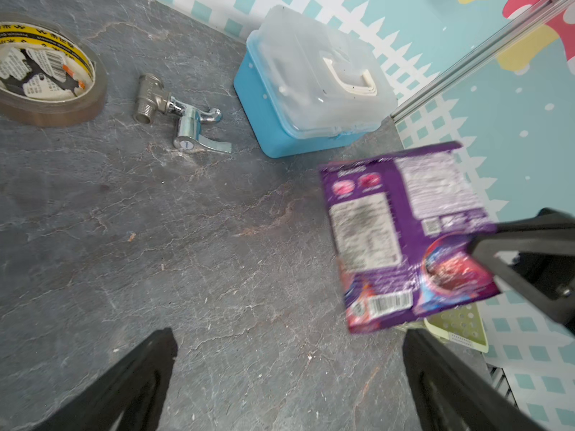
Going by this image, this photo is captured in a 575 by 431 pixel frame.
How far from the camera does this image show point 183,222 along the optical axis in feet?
0.87

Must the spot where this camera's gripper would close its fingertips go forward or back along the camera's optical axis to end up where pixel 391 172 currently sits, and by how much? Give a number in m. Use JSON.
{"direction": "forward", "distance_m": 0.122}

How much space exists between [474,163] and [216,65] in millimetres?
702

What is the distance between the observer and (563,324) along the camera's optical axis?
0.586 feet

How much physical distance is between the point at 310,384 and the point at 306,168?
0.30 metres

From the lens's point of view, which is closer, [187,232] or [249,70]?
[187,232]

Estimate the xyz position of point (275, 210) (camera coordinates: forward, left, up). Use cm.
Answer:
(35.0, 1.8, 0.8)

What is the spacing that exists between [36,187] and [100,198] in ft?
0.14

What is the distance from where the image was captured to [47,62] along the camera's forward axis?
0.729ft

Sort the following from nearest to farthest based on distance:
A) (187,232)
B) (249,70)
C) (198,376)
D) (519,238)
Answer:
(519,238) → (198,376) → (187,232) → (249,70)

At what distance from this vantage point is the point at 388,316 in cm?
20.0

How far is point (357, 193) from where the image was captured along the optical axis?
8.64 inches

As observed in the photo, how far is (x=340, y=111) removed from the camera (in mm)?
336

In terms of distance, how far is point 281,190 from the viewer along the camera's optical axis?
0.37 meters

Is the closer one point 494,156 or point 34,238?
point 34,238

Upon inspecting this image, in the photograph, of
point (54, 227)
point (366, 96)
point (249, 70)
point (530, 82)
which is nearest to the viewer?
point (54, 227)

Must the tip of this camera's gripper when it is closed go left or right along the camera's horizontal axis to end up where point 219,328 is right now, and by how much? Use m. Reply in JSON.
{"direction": "left", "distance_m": 0.070}

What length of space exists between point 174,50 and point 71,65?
138 mm

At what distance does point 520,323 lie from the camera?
0.60 metres

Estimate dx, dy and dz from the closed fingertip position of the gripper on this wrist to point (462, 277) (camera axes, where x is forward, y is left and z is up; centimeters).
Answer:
(9.9, -14.1, 0.2)

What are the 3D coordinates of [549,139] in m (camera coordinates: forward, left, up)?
(0.559, -0.606, 0.164)

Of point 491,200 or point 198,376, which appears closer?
point 198,376

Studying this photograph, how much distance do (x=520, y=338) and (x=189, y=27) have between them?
0.94 m

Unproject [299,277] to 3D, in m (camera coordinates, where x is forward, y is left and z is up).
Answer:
(0.337, -0.017, -0.080)

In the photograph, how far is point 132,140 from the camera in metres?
0.26

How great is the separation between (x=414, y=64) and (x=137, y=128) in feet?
2.31

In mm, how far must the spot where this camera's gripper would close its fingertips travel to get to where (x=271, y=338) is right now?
206
